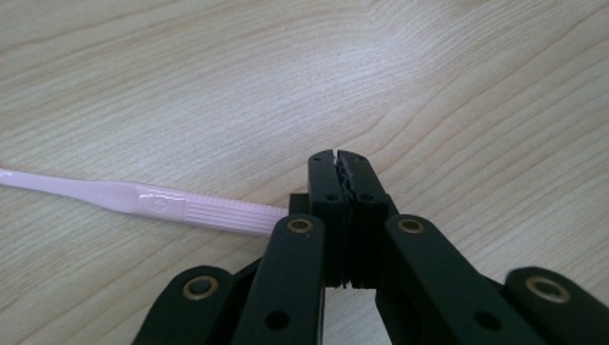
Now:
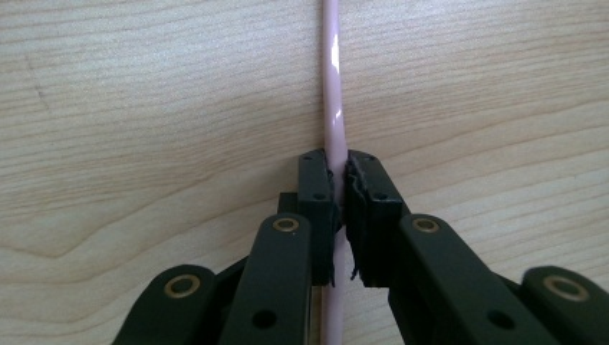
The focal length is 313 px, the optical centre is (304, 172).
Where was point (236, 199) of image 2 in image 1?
[44, 313]
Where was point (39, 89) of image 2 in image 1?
out of view
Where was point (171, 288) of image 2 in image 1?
on the gripper
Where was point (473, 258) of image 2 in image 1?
on the gripper
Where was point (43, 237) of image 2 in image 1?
out of view
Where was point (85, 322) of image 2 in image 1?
out of view
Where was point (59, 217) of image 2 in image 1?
out of view
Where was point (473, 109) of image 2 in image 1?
[243, 176]
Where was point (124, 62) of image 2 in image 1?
out of view
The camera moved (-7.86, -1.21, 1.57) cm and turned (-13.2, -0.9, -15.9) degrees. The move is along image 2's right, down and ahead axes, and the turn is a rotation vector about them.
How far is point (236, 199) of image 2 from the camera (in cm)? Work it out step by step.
Same point in image 1: (44, 313)
Lens distortion: small
With the camera's turn undone = (44, 313) rotated by (13.2, 0.9, 15.9) degrees = (47, 164)
Disparity in x = 47 − 236 = -189 px
Pixels from centre = 47 − 304 = -257 px
Depth = (focal length × move right − pixels from centre × move ahead) ÷ disparity = (313 × (-7.86) − (-257) × 1.57) ÷ (-189) = (-2460.18 − (-403.49)) ÷ (-189) = -2056.69 ÷ (-189) = 10.9 cm
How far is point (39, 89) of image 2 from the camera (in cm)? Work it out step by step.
Same point in image 1: out of view, so can't triangulate
Depth by eye ≈ 9.4 cm
